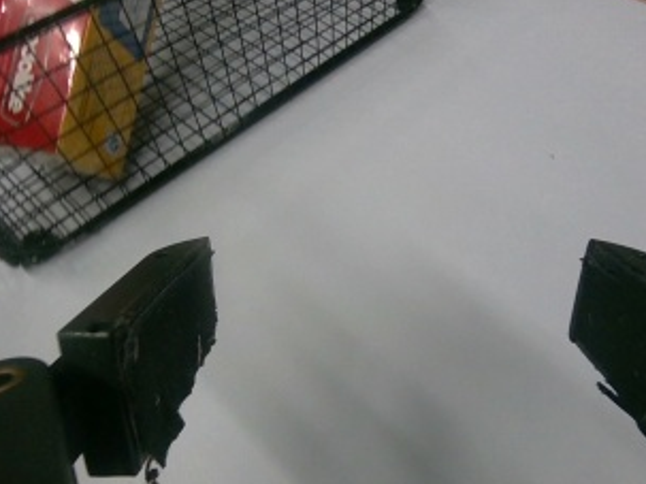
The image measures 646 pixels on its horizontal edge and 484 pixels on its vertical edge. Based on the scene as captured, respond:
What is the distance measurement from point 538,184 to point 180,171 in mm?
200

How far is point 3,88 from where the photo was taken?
19.9 centimetres

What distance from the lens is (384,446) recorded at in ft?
0.595

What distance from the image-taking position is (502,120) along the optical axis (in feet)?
0.912

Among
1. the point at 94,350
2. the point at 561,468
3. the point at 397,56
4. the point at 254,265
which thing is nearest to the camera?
the point at 94,350

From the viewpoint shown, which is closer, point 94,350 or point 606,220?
point 94,350

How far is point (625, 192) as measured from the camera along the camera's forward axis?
0.244 meters

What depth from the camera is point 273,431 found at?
7.36 inches

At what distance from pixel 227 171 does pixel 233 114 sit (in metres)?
0.046

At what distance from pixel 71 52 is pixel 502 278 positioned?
21.4 centimetres

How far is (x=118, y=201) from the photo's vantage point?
0.817 ft

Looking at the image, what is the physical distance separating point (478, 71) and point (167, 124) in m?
0.204

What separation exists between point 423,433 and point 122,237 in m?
0.174

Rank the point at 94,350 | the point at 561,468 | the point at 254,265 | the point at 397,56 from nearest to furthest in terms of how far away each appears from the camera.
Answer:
the point at 94,350
the point at 561,468
the point at 254,265
the point at 397,56

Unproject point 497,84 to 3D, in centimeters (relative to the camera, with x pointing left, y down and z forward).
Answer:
(-11.4, -10.3, 29.7)

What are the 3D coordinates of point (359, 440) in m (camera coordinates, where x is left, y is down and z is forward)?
(-0.015, 0.079, 0.183)

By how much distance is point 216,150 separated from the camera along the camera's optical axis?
0.275m

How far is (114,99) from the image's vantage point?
22.2 cm

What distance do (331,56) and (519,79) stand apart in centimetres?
12.5

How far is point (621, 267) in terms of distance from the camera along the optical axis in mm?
77

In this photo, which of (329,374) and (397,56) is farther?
(397,56)

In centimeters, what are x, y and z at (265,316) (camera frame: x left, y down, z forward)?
(2.6, 3.4, 21.5)
